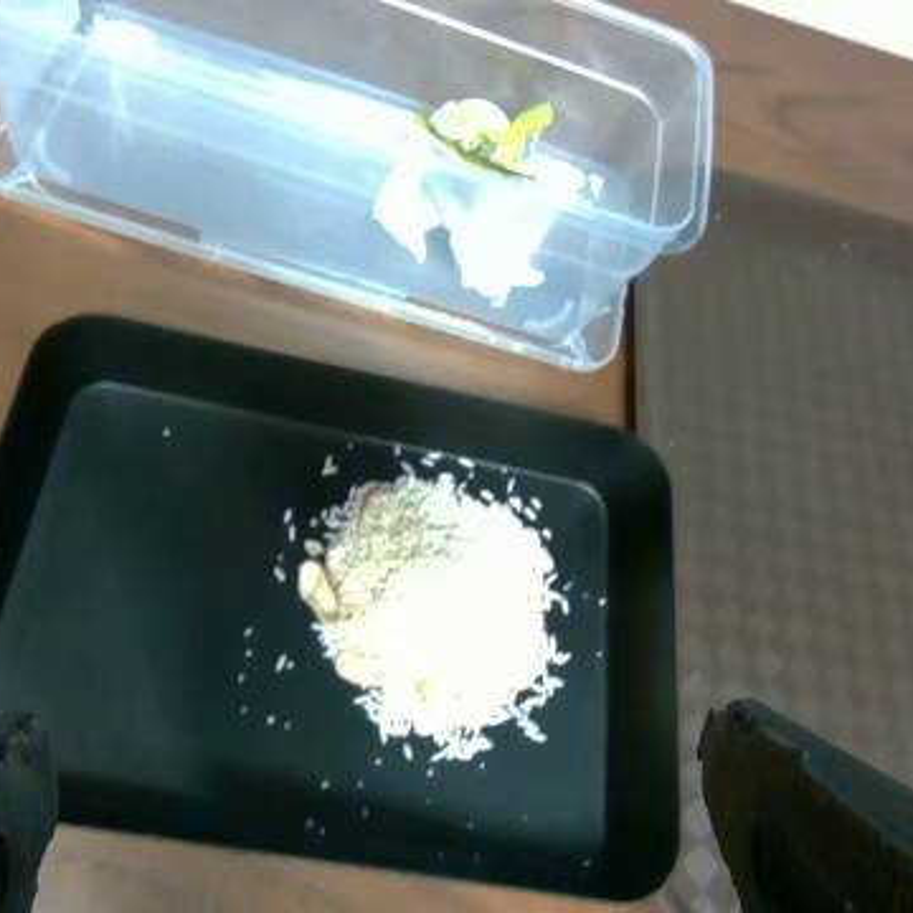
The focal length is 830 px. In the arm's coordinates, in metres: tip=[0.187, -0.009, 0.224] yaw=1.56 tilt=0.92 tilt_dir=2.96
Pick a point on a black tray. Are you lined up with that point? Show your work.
Black tray: at (176, 429)
Spot straight below the gripper: (224, 816)
Offset right in the picture: about -0.034 m
Offset up in the picture: about 0.156 m
Picture right, in the arm's axes = (cos(yaw), sin(yaw)) = (cos(1.56), sin(1.56)) = (0.011, 1.000)
Picture up, in the arm's axes = (-sin(yaw), cos(yaw)) = (-1.000, 0.011)
Move = offset right * picture right + offset up * picture up = -0.034 * (0.011, 1.000) + 0.156 * (-1.000, 0.011) = (-0.156, -0.032) m
Target = tip + move = (0.187, -0.009) + (-0.156, -0.032) = (0.031, -0.041) m
Length of the move = sqrt((-0.156)^2 + (-0.032)^2) = 0.159 m
Lined up (within 0.02 m)? 0.159 >= 0.02, so no
